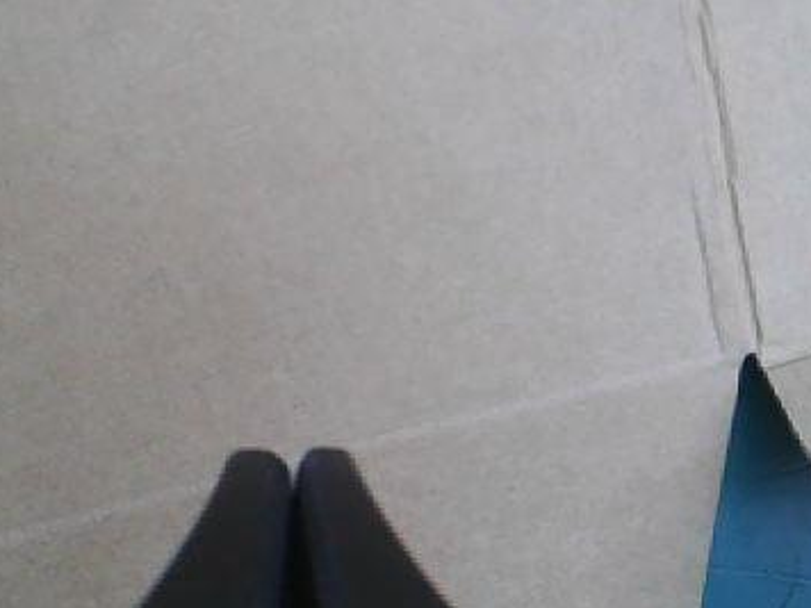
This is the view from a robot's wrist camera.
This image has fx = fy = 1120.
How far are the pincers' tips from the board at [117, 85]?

10.7 centimeters

